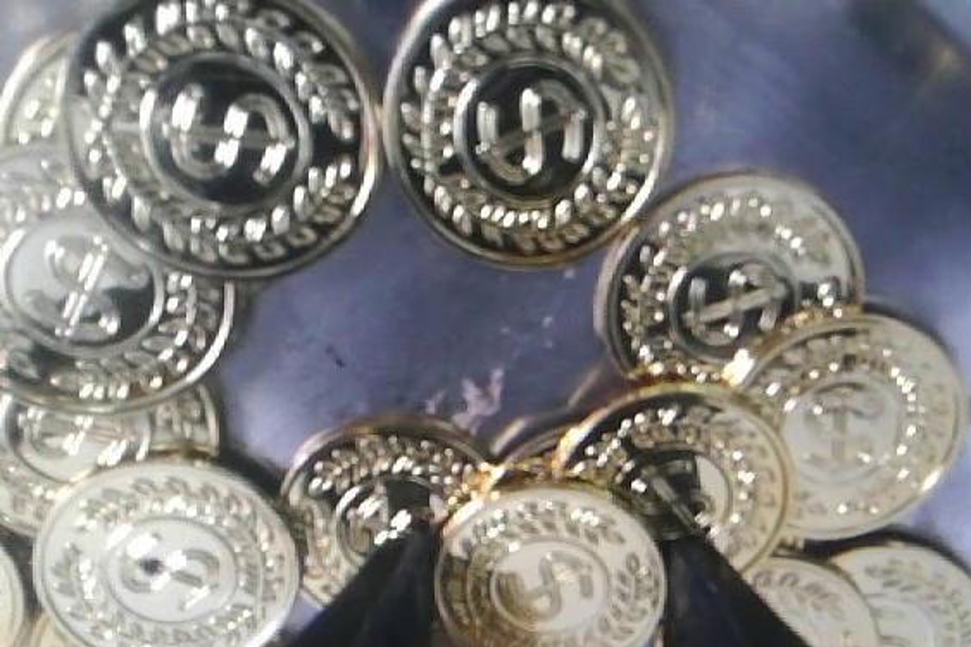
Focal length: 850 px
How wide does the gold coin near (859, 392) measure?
Something like 2.5 cm.
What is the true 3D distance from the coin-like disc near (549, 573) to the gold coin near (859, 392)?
About 4.9 cm, straight-line.
